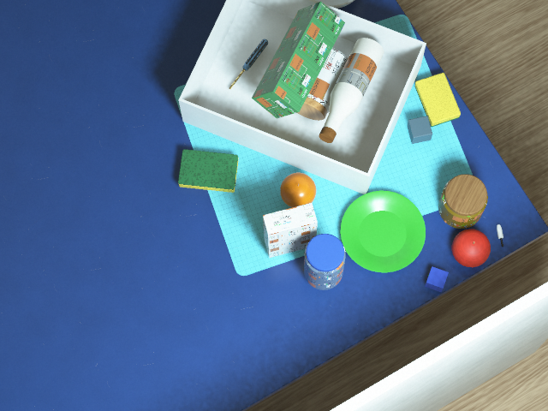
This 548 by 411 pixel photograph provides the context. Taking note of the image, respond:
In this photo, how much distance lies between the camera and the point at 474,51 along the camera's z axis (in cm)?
357.0

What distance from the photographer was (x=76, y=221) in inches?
107.82

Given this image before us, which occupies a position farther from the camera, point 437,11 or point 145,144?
point 437,11

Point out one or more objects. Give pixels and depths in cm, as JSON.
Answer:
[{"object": "jar", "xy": [324, 261], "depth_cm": 255.1}]

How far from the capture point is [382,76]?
2816 millimetres

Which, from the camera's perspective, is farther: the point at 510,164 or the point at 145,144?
the point at 510,164

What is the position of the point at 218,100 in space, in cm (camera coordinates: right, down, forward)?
(-11.3, -21.4, 280.5)

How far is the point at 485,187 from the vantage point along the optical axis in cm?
264.7

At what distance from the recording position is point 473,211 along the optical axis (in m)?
2.634

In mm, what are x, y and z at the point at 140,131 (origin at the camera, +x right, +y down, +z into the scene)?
(-270, -150, 2792)

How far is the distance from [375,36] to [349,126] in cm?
18.8

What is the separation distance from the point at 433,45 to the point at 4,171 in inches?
51.11

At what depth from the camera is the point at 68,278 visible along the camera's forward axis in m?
2.705

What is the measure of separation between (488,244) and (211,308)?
21.74 inches

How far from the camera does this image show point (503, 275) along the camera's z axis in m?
3.398

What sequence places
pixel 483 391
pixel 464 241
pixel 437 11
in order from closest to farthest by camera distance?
pixel 464 241
pixel 483 391
pixel 437 11

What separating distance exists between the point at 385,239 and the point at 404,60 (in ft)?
1.247

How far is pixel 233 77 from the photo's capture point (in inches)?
110.98
